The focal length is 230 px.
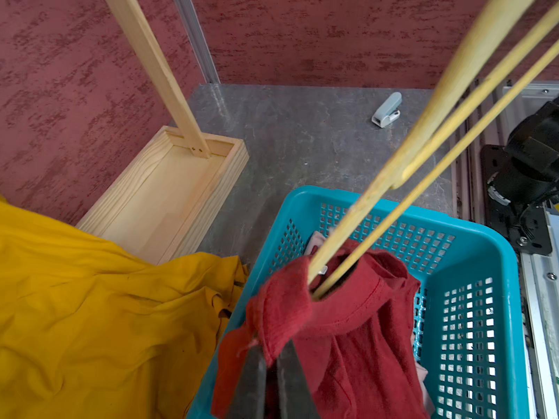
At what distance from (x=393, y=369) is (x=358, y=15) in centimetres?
64.7

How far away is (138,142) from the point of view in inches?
23.48

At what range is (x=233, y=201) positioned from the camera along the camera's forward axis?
1.612ft

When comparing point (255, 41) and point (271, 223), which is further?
point (255, 41)

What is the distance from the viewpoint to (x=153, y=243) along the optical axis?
0.46 m

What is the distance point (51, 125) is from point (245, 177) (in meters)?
0.37

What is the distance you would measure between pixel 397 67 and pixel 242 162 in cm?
45.3

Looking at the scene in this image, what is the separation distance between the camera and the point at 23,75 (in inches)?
14.69

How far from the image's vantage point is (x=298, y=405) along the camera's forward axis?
61mm

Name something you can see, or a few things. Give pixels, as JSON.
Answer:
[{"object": "pale hanger", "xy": [446, 96]}]

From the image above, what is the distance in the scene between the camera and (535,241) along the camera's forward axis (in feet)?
1.17

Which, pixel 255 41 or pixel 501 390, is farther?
pixel 255 41

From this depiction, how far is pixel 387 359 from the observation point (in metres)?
0.20

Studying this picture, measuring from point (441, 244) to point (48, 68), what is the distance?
0.68m

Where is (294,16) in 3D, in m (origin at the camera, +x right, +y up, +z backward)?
(0.035, 0.453, -0.588)

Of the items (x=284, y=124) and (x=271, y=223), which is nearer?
(x=271, y=223)

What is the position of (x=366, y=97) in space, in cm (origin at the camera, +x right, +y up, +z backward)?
(21.7, 26.6, -60.2)

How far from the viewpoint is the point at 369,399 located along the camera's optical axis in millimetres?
190
